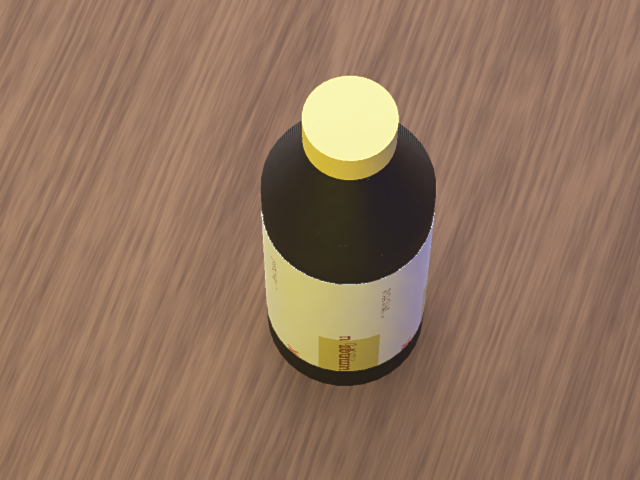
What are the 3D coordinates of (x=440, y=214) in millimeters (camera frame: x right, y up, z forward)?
(46, 10, 834)

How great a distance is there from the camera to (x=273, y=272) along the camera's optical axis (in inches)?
29.45

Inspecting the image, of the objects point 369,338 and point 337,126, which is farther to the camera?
point 369,338

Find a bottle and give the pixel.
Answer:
(347, 235)

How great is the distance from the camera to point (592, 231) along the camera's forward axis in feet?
2.725

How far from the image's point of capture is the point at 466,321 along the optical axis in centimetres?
81.5

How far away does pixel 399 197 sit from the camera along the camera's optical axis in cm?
69.9

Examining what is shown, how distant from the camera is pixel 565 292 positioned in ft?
2.690

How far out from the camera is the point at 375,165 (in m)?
0.679

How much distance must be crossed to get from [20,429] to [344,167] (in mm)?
192

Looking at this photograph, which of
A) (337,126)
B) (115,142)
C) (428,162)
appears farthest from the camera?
(115,142)

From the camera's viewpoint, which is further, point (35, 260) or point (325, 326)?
point (35, 260)

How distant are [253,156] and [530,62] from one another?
0.117 metres

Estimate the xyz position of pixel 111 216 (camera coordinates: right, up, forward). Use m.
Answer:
(-0.080, 0.009, 0.834)

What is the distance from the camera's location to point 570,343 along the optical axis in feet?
2.661

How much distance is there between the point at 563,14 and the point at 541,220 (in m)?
0.092

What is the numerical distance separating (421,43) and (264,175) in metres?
0.168

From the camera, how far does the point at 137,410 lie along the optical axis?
2.624 feet
